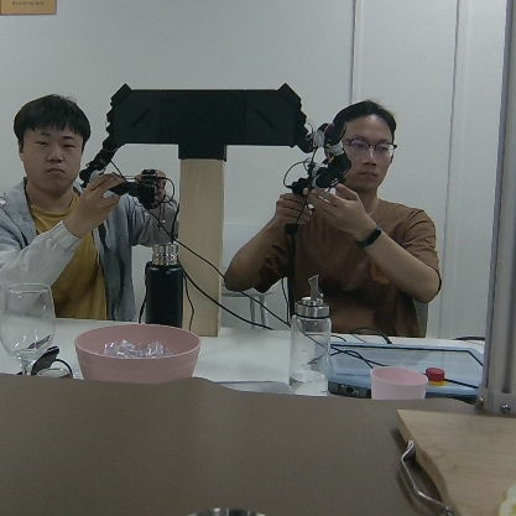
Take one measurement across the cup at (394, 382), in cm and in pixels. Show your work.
Actual size ~ 7.8 cm
Endpoints: (371, 382), (427, 382)
Size in the image = 427 - 371 = 56 px
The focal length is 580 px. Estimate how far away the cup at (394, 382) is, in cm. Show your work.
Distance from the camera = focal length * actual size / size in the image = 580 * 7.8 / 56 = 80.8 cm
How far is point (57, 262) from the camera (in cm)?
130.0
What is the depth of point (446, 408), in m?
0.611
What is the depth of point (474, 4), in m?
2.363
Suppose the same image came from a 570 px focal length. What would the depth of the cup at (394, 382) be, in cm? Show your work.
Distance from the camera = focal length * actual size / size in the image = 570 * 7.8 / 56 = 79.4 cm
